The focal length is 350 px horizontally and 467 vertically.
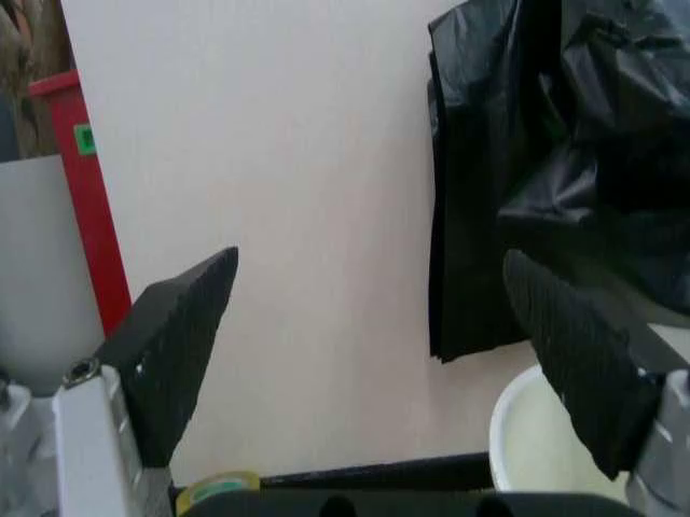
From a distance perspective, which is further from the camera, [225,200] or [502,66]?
[225,200]

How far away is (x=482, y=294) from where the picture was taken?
0.45 metres

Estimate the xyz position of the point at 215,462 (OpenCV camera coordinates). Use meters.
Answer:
(-0.220, 0.256, 0.592)

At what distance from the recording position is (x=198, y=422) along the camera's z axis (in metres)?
0.57

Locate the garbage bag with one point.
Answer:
(609,162)

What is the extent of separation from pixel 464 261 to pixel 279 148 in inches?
10.73

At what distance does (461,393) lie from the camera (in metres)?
0.56

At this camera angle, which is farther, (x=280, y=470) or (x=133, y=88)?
(x=280, y=470)

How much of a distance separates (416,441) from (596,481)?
0.26 metres

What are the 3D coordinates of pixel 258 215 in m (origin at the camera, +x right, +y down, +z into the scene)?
(-0.125, -0.051, 0.506)

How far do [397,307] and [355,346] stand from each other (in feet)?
0.26

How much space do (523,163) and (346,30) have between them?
10.17 inches

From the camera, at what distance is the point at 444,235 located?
424 mm

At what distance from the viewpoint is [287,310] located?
534 mm

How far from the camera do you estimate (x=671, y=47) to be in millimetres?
372

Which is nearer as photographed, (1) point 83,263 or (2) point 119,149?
(2) point 119,149

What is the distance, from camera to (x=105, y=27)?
1.510 feet

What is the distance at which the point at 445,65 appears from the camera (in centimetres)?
39.2
